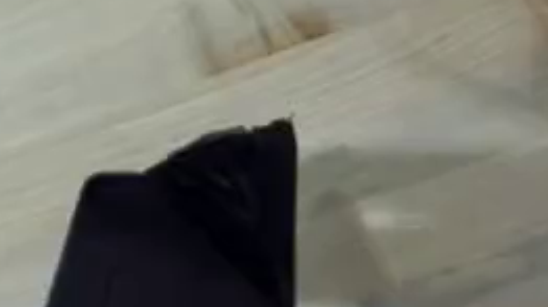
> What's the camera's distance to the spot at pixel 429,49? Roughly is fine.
0.41 m
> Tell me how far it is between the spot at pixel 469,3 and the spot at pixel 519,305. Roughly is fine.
0.16 m
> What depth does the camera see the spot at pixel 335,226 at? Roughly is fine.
0.41 m
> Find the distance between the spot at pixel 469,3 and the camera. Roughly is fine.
0.40 m
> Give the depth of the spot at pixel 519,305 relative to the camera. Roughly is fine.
0.39 m
